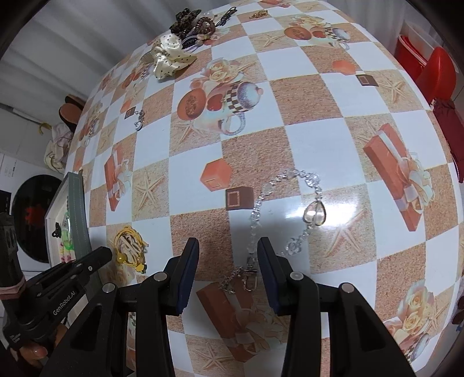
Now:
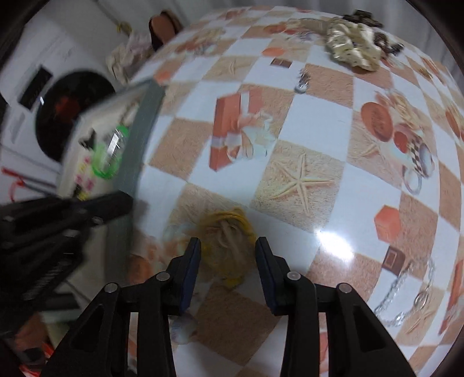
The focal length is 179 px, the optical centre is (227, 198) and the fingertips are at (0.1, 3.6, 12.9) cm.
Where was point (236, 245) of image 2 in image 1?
[131, 246]
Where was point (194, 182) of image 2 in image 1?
[108, 223]
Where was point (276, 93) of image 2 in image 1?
[128, 140]
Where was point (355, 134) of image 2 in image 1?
[173, 131]
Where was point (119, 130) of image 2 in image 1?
[67, 214]
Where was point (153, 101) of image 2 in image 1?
[76, 186]
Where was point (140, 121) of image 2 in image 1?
[73, 203]
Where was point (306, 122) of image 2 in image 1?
[144, 149]
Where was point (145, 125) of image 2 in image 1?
[78, 204]
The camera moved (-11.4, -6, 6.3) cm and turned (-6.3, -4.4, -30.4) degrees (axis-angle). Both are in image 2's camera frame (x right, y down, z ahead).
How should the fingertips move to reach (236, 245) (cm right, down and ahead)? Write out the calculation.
Same point in image 1: (131, 246)
Lens distortion: too large to triangulate
Depth by eye ~ 13.7 cm
Right of the camera = (x - centre x) * depth / focal length = (236 - 227) * 13.7 / 179 = 0.7 cm
Down from the camera = (y - centre y) * depth / focal length = (245 - 198) * 13.7 / 179 = 3.6 cm
From the fingertips = (right, down, depth) - fingertips = (0.7, 3.6, 13.7) - (0.1, 3.6, 12.9) = (0.6, 0.0, 0.8) cm
Between the fingers? maybe
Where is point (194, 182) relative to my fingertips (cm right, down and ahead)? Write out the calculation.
Same point in image 1: (108, 223)
Lens distortion: too large to triangulate
Depth by eye ~ 16.4 cm
Right of the camera = (x - centre x) * depth / focal length = (194 - 227) * 16.4 / 179 = -3.0 cm
Down from the camera = (y - centre y) * depth / focal length = (182 - 198) * 16.4 / 179 = -1.5 cm
From the fingertips = (right, down, depth) - fingertips = (-3.0, -1.5, 16.4) - (0.1, 3.6, 12.9) = (-3.1, -5.1, 3.5) cm
Between the fingers? no
